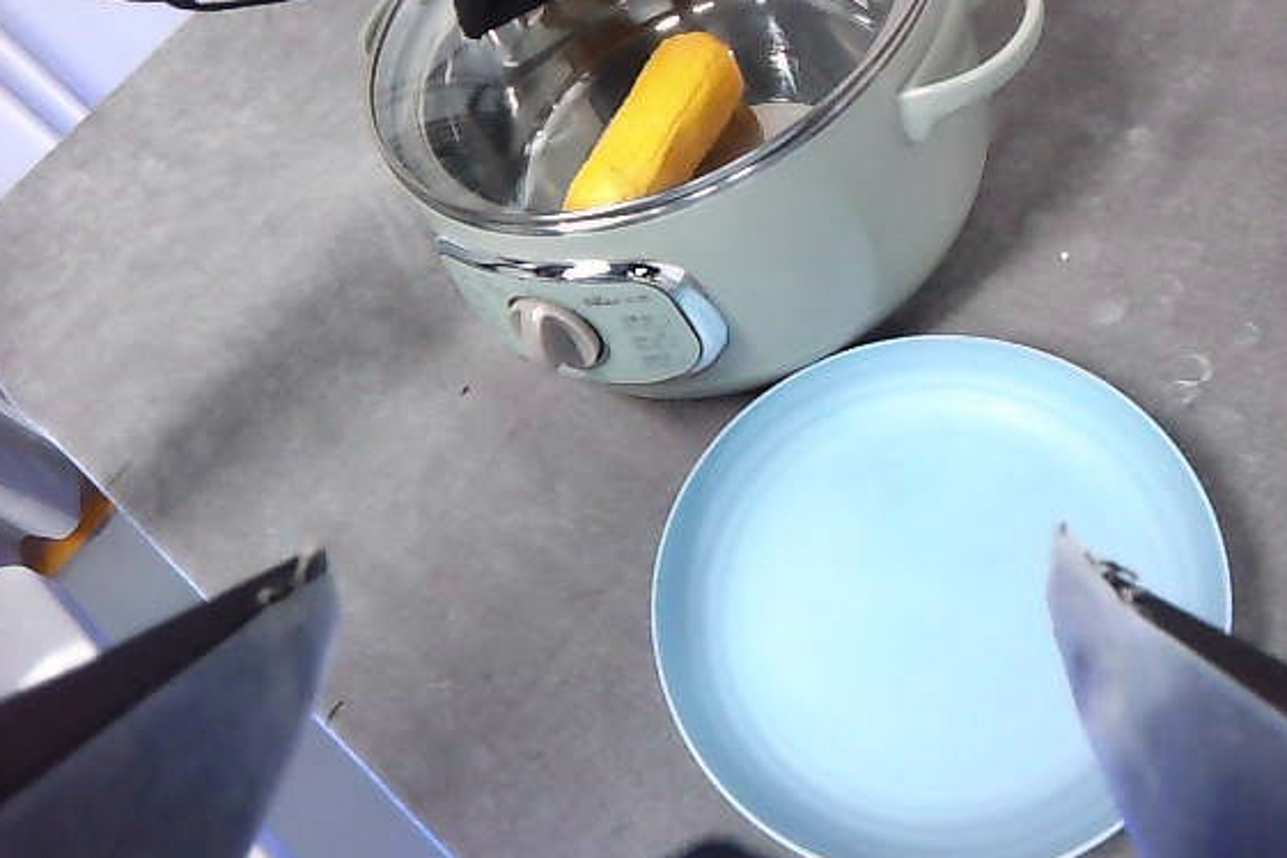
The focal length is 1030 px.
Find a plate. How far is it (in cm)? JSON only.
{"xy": [937, 599], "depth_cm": 37.7}
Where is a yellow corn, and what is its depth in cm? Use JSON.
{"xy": [657, 115], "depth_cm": 44.4}
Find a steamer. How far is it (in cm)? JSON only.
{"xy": [753, 269], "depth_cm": 37.4}
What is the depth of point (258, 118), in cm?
71.2
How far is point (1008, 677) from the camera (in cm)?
35.5
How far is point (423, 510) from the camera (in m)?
0.487
